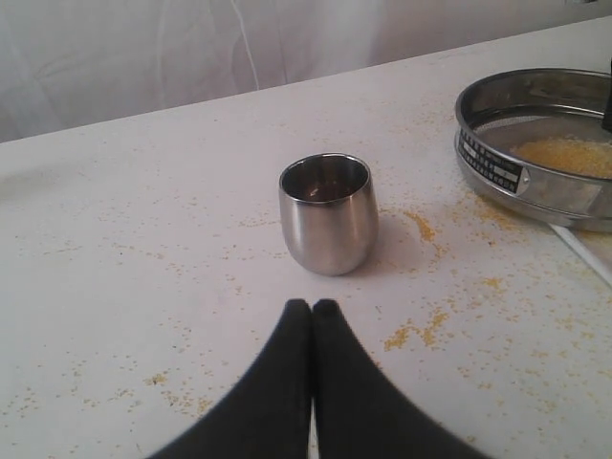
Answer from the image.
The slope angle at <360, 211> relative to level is 86 deg.
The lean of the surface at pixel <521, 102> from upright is 7 deg.
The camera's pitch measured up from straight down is 53 deg.
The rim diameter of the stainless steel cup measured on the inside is 2.4 inches.
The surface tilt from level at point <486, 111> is 86 deg.
